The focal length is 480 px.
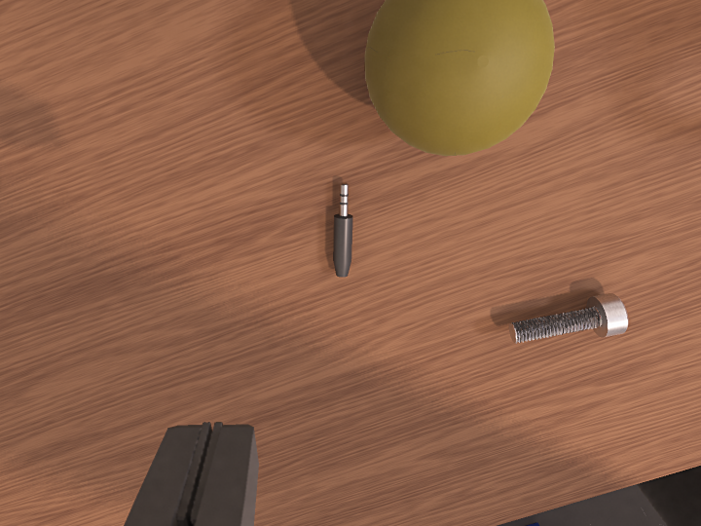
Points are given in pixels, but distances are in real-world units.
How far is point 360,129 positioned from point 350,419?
14.5 centimetres

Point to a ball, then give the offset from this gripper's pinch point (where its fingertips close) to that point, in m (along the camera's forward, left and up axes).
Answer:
(458, 70), offset (0.026, -0.059, 0.092)

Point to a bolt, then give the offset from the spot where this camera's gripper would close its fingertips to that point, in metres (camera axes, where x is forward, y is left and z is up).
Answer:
(595, 317), offset (0.110, -0.139, 0.015)

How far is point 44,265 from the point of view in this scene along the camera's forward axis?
20.9 centimetres

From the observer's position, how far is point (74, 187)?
198mm

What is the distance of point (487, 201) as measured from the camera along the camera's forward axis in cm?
20.8

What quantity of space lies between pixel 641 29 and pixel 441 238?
0.11 meters

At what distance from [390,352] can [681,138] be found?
155 mm

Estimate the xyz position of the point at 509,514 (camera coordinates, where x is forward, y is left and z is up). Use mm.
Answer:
(279, -92, -145)

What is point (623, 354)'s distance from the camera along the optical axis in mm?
241

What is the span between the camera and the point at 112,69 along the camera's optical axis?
0.18 m

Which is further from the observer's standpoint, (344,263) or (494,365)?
(494,365)

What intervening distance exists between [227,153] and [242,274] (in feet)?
0.17

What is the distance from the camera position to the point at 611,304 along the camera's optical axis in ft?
0.70

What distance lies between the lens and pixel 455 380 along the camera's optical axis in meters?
0.24

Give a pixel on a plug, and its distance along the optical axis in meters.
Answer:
(343, 235), 0.202 meters

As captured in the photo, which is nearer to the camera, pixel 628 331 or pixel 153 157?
pixel 153 157

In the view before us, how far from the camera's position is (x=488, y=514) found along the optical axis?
27.8cm

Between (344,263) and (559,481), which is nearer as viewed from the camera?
(344,263)

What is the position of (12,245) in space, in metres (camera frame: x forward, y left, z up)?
(0.206, 0.144, 0.007)
